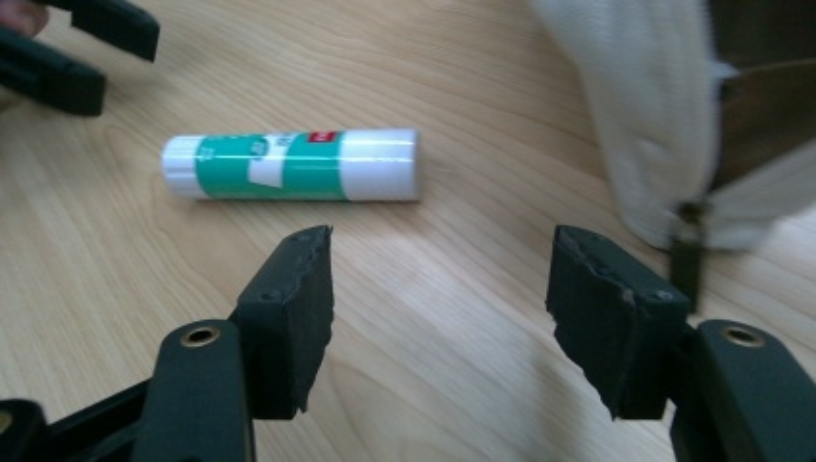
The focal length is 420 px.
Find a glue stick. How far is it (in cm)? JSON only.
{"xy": [353, 164], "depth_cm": 14.3}
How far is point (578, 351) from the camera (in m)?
0.09
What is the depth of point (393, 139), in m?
0.14
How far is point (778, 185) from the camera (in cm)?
10.1
